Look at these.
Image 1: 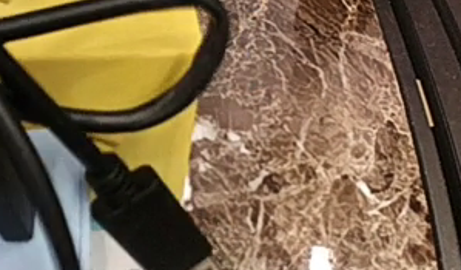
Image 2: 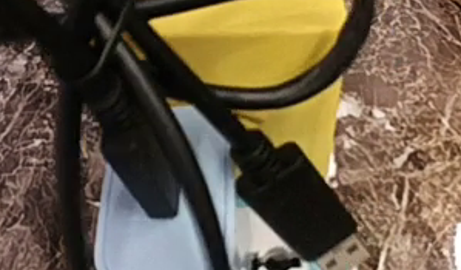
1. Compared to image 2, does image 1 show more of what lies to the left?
no
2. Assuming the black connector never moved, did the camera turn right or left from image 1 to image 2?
left
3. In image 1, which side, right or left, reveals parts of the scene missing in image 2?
right
